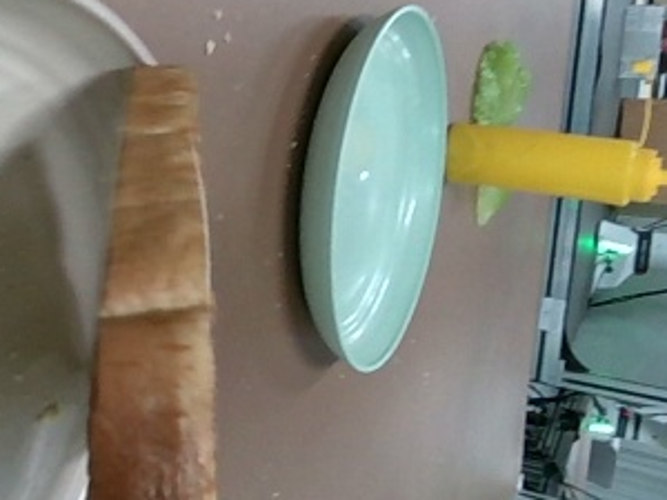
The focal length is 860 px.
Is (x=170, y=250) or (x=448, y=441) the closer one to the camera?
(x=170, y=250)

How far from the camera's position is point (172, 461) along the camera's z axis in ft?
0.414

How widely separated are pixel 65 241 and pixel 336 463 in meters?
0.345

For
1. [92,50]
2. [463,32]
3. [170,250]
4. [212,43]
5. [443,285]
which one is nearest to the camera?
[170,250]

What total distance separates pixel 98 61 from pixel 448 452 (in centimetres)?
73.8

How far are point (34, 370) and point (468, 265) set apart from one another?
656 mm

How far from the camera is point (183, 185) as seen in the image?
184mm

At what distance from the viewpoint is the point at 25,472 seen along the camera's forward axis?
23.2 cm

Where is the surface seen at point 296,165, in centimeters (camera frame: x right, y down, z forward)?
(-1.8, -4.1, 41.3)

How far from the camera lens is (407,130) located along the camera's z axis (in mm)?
534

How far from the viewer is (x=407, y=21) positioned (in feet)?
1.526

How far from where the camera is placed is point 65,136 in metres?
0.229

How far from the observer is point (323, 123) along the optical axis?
0.412m

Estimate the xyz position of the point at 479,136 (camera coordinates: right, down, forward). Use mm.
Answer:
(109, -88, 677)

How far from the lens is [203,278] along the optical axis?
15.8cm

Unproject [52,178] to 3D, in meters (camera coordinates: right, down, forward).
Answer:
(-0.077, -0.019, 0.228)

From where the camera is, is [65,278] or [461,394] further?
[461,394]

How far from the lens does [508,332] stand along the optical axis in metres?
1.195

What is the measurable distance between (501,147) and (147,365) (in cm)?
56.4

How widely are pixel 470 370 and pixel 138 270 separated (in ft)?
2.704

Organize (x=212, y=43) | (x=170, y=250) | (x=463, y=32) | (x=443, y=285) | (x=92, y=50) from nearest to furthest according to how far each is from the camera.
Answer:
1. (x=170, y=250)
2. (x=92, y=50)
3. (x=212, y=43)
4. (x=463, y=32)
5. (x=443, y=285)

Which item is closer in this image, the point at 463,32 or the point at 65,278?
the point at 65,278

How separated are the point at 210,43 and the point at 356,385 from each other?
30.1 centimetres
